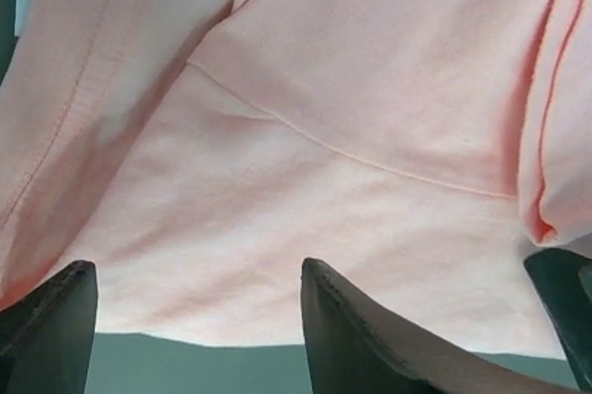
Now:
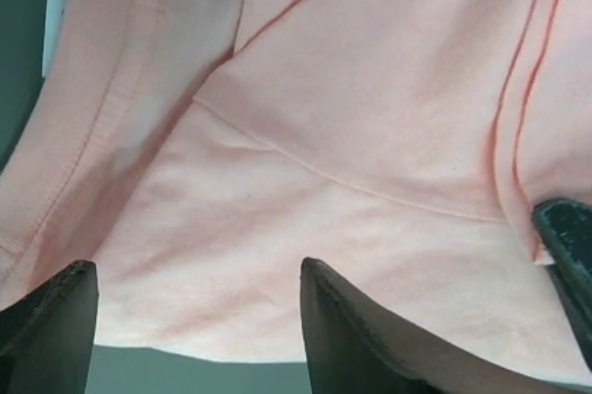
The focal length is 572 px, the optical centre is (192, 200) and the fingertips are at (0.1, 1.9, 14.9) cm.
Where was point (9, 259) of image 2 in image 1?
out of view
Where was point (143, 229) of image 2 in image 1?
[132, 207]
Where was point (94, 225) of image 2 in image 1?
[76, 202]
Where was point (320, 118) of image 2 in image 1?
[326, 84]
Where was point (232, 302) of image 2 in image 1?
[227, 284]
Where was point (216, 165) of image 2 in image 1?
[212, 136]
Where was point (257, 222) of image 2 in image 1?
[256, 199]
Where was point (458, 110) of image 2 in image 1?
[476, 76]
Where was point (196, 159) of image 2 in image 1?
[190, 129]
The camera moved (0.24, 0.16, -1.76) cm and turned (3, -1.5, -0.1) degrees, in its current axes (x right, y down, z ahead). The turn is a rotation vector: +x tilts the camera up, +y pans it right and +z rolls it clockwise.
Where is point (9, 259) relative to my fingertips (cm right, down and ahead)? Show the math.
Same point in image 1: out of view, so can't triangulate
Depth by eye ~ 19.4 cm
Right of the camera = (x - centre x) * depth / focal length = (9 - 192) * 19.4 / 572 = -6.2 cm
Down from the camera = (y - centre y) * depth / focal length = (259 - 200) * 19.4 / 572 = 2.0 cm
From the fingertips = (right, down, depth) - fingertips = (-6.2, 2.0, 19.4) - (0.1, 1.9, 14.9) = (-6.3, 0.1, 4.5) cm
Between the fingers? no
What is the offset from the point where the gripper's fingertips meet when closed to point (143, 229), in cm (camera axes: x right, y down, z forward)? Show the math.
Same point in image 1: (132, 207)
Lens distortion: small
Without the rotation = (132, 207) rotated by (-3, 1.5, 0.1) degrees = (147, 237)
Parallax in y = 237 - 229 = 8 px, too small to triangulate
Depth by eye ~ 18.6 cm
Right of the camera = (x - centre x) * depth / focal length = (143 - 192) * 18.6 / 572 = -1.6 cm
Down from the camera = (y - centre y) * depth / focal length = (229 - 200) * 18.6 / 572 = 0.9 cm
From the fingertips = (right, down, depth) - fingertips = (-1.6, 0.9, 18.6) - (0.1, 1.9, 14.9) = (-1.7, -1.0, 3.7) cm
Between the fingers? no
